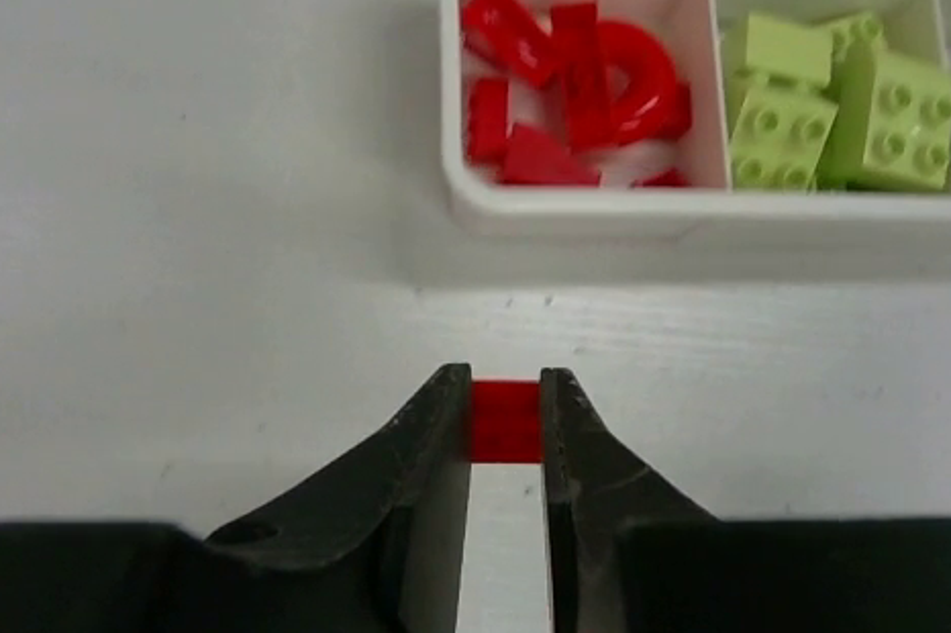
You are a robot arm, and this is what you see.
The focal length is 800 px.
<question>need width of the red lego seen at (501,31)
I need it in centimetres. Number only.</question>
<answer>1.9</answer>
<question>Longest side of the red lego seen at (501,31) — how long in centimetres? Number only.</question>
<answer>3.4</answer>
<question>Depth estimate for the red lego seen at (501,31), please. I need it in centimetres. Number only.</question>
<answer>24.5</answer>
